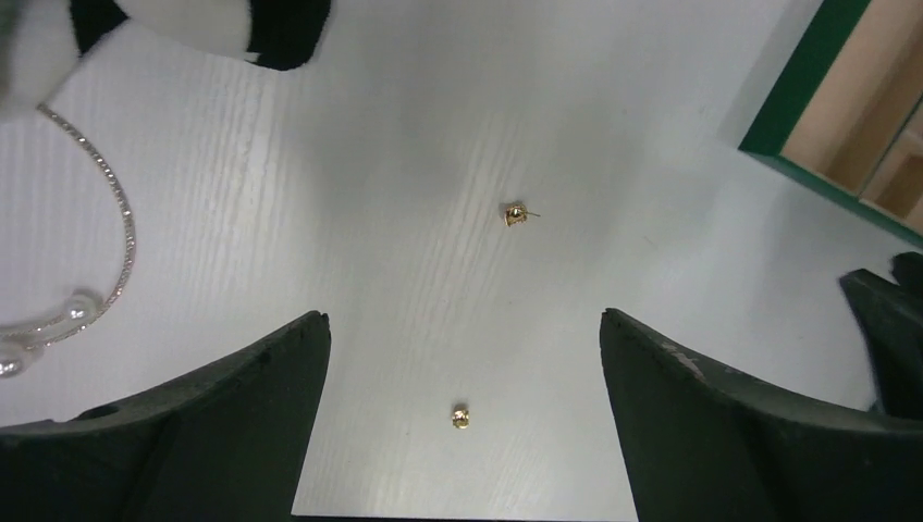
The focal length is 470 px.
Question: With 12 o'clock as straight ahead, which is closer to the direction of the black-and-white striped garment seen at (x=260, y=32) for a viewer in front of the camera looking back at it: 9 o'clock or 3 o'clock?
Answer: 3 o'clock

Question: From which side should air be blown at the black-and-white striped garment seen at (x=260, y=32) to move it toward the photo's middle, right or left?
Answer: left

